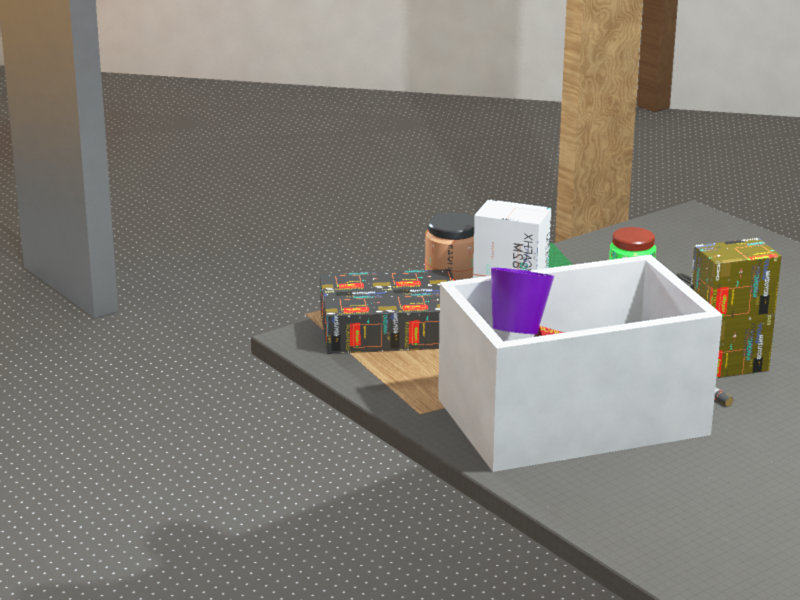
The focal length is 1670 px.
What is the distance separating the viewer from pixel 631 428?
209.6 centimetres

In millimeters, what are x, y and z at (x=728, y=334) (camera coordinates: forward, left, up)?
(2261, -445, -47)

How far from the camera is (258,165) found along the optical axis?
5121 mm

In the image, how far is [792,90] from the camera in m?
5.543

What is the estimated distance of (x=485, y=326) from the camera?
6.685 ft

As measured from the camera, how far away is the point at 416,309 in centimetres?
234.2

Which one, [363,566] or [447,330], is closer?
[447,330]

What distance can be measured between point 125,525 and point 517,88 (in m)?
2.886

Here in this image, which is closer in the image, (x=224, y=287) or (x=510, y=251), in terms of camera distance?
(x=510, y=251)

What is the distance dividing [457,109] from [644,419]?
3623mm

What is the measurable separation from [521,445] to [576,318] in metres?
0.251

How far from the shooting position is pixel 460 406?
2.142 meters

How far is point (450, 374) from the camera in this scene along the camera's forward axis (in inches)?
85.21

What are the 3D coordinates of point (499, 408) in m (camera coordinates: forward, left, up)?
(2.020, -0.120, -0.131)

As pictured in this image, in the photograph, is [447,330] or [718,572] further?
[447,330]

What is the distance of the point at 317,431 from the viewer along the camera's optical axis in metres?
3.604

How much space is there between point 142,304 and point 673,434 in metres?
2.304
